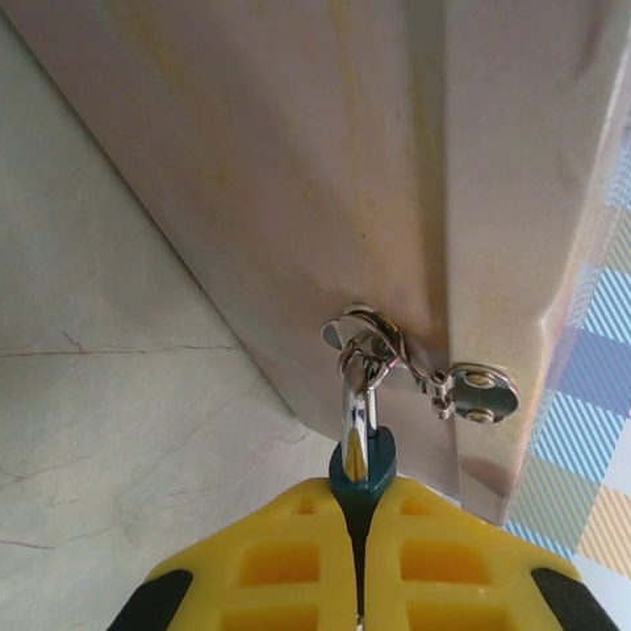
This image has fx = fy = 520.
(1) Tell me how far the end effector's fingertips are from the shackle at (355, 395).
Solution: 1.0 inches.
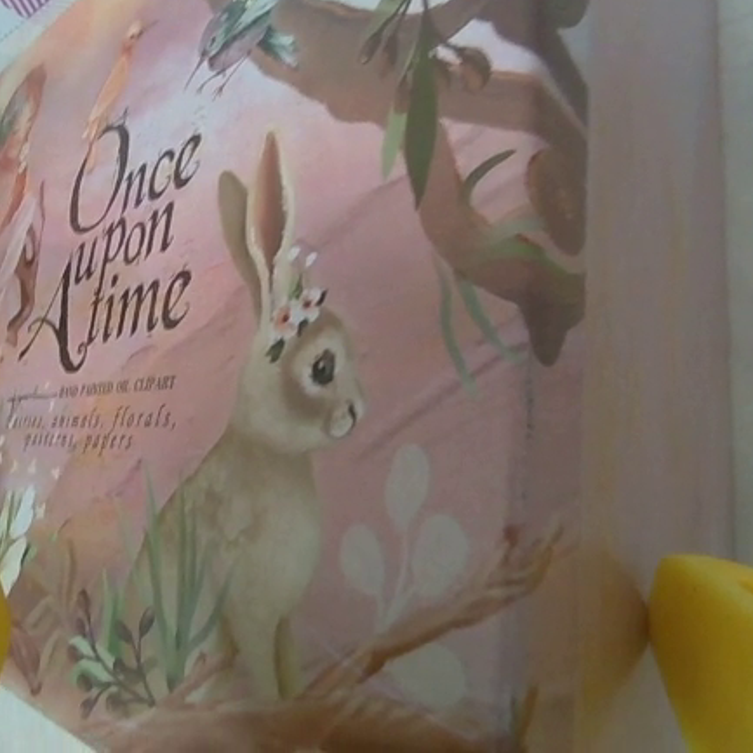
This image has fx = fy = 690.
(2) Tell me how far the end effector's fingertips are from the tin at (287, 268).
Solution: 1.9 inches.
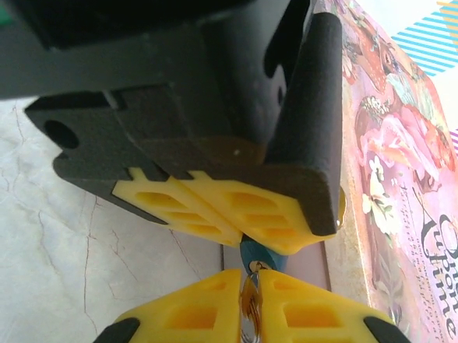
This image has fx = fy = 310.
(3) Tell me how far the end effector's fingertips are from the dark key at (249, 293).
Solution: 0.1 inches.
